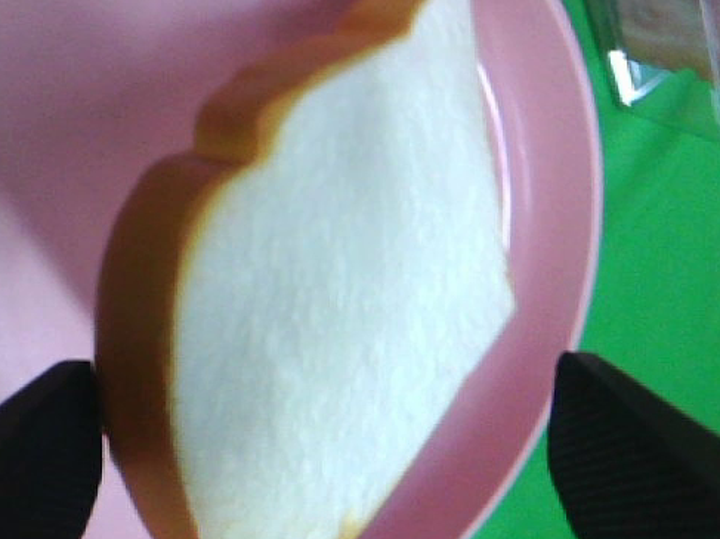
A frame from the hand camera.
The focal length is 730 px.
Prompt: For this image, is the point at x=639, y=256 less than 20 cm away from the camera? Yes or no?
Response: No.

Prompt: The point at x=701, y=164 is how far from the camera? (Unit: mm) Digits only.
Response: 307

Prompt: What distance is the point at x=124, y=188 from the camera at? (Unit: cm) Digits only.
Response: 16.7

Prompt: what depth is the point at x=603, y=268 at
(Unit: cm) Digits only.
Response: 29.0

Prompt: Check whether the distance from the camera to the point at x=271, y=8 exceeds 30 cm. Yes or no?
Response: No.

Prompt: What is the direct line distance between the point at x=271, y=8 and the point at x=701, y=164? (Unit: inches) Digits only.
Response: 8.3

